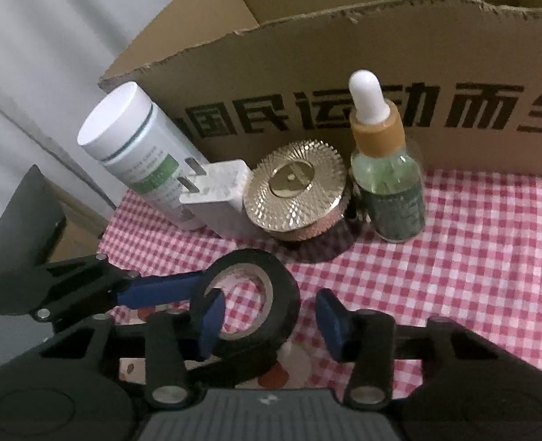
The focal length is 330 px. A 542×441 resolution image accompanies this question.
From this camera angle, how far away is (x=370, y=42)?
0.418 ft

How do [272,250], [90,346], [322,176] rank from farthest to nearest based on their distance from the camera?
[272,250] > [322,176] > [90,346]

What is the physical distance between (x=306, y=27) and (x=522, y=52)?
0.316 ft

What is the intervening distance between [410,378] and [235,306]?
0.389 ft

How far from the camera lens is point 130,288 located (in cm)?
19.6

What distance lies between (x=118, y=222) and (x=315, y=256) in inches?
8.94

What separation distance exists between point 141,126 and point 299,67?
100 millimetres

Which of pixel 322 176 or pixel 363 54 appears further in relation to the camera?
pixel 322 176

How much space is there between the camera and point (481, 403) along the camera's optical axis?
4.8 cm

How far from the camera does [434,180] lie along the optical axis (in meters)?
0.192

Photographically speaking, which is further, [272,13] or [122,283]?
[272,13]

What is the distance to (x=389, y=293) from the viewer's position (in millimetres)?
173

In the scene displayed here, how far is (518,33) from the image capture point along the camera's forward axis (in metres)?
0.091

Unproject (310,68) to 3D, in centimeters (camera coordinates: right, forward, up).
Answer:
(1.9, 15.3, 7.5)

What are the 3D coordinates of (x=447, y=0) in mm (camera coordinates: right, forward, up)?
(67, 94, 83)

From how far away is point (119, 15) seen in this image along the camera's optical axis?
100.8 centimetres

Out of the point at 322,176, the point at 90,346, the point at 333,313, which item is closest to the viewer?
the point at 90,346

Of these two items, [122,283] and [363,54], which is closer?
[363,54]

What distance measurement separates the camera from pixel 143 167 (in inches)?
7.79

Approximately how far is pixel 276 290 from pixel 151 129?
0.123 m

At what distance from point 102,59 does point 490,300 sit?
4.302ft

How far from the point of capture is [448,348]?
70 mm

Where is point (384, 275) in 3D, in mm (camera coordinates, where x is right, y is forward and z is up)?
(64, 180, -31)
